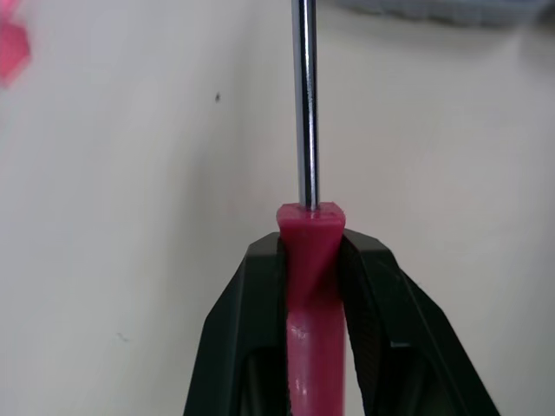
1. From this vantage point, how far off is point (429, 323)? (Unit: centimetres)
Estimated at 6.2 centimetres.
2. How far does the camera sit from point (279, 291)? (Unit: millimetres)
Roughly 66 millimetres.
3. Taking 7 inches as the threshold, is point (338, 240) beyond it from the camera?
no
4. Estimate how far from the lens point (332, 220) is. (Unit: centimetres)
Looks like 8.5 centimetres.
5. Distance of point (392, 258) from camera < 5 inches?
yes
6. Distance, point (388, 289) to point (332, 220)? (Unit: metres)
About 0.025 metres apart.
